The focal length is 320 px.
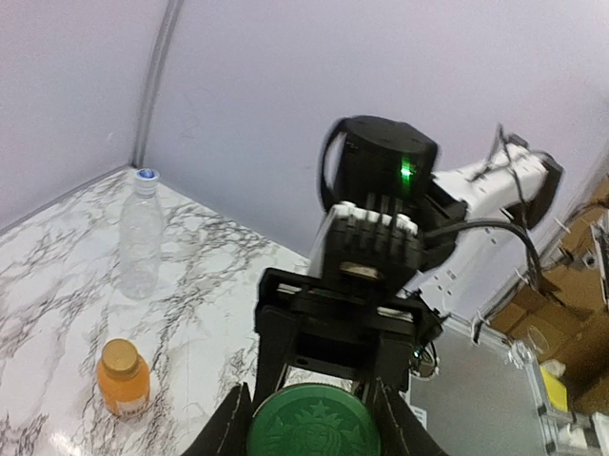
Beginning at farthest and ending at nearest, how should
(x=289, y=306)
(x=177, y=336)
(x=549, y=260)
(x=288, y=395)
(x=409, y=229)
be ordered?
(x=549, y=260) > (x=177, y=336) > (x=289, y=306) > (x=409, y=229) > (x=288, y=395)

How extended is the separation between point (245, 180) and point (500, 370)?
31.27 inches

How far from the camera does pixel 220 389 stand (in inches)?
15.75

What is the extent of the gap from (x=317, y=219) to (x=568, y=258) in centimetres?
65.3

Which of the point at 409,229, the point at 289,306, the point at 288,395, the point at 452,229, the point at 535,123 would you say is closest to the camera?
the point at 288,395

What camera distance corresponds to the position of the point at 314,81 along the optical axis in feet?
2.00

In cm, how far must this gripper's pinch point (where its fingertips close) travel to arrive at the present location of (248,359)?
40.4

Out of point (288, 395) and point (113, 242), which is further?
point (113, 242)

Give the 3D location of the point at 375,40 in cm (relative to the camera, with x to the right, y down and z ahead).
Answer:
(12.7, -38.0, 54.2)

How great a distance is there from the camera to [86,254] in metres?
0.47

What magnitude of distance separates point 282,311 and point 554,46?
70.9 cm

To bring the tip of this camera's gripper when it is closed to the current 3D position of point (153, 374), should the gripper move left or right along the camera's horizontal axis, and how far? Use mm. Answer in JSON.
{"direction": "left", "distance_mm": 214}

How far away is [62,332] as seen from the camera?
349 mm

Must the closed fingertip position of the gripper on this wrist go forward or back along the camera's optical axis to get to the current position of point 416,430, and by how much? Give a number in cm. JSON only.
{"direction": "back", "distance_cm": 2.8}

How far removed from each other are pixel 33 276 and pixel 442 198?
1.924ft

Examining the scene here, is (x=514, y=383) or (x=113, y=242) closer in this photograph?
(x=113, y=242)

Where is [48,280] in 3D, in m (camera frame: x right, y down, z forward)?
(-0.422, 0.075, 0.395)

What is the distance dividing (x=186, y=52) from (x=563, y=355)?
3165mm

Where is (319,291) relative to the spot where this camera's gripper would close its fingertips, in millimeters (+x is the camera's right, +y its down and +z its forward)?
(4, -22, 83)

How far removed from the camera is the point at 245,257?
2.125 feet

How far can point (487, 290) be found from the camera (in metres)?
0.72

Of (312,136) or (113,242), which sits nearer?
(113,242)

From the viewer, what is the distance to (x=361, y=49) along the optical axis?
55.8 cm

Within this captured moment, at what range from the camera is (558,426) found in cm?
55.4

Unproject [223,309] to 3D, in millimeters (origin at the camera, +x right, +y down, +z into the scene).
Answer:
(-147, 126, 518)

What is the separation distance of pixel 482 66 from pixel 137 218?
653 mm

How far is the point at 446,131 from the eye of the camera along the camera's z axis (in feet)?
1.92
